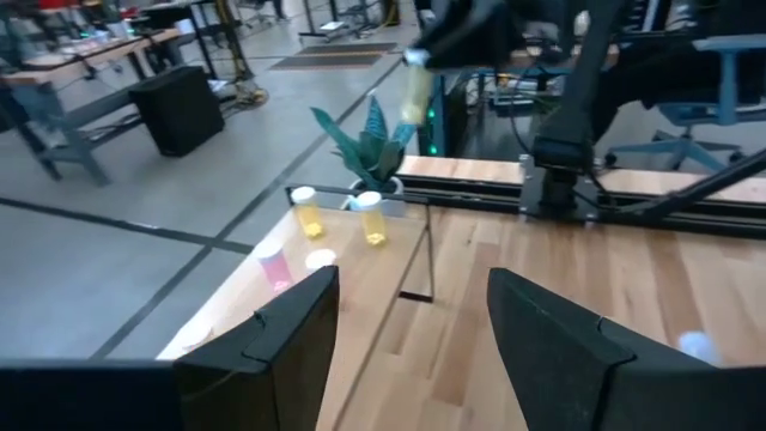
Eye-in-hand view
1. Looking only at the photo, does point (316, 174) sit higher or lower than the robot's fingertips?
higher
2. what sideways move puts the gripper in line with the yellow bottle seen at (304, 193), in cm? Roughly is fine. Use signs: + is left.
11
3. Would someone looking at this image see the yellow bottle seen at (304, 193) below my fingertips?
no
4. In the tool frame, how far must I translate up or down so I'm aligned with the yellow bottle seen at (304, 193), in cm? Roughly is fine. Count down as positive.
8
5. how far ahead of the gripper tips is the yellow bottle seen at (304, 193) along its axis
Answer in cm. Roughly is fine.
35
